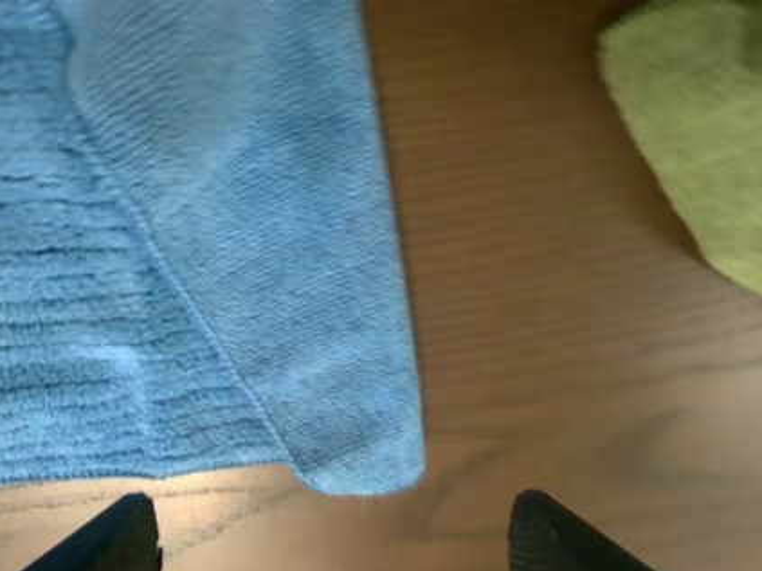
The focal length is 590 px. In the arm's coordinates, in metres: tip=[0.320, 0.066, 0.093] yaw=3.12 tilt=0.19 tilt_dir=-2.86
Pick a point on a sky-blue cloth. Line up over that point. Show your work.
Sky-blue cloth: pixel (81, 294)
Going straight down, the gripper lands at: (269, 315)
Error right in the picture ≈ -0.057 m
Error up in the picture ≈ 0.010 m
Picture right, in the arm's axes = (cos(yaw), sin(yaw)) = (cos(3.12), sin(3.12)) = (-1.000, 0.022)
Picture up, in the arm's axes = (-sin(yaw), cos(yaw)) = (-0.022, -1.000)
Move = error right * picture right + error up * picture up = -0.057 * (-1.000, 0.022) + 0.010 * (-0.022, -1.000) = (0.057, -0.011) m
New position = tip + move = (0.320, 0.066) + (0.057, -0.011) = (0.377, 0.055) m
Length of the move = sqrt(0.057^2 + (-0.011)^2) = 0.058 m
Already lined up (within 0.02 m)? 0.058 >= 0.02, so no
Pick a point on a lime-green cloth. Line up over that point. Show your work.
Lime-green cloth: pixel (757, 83)
Going straight down, the gripper lands at: (269, 315)
Error right in the picture ≈ 0.138 m
Error up in the picture ≈ 0.071 m
Picture right, in the arm's axes = (cos(yaw), sin(yaw)) = (cos(3.12), sin(3.12)) = (-1.000, 0.022)
Picture up, in the arm's axes = (-sin(yaw), cos(yaw)) = (-0.022, -1.000)
Move = error right * picture right + error up * picture up = 0.138 * (-1.000, 0.022) + 0.071 * (-0.022, -1.000) = (-0.140, -0.068) m
New position = tip + move = (0.320, 0.066) + (-0.140, -0.068) = (0.180, -0.002) m
Length of the move = sqrt((-0.140)^2 + (-0.068)^2) = 0.156 m
Already lined up (within 0.02 m)? 0.156 >= 0.02, so no
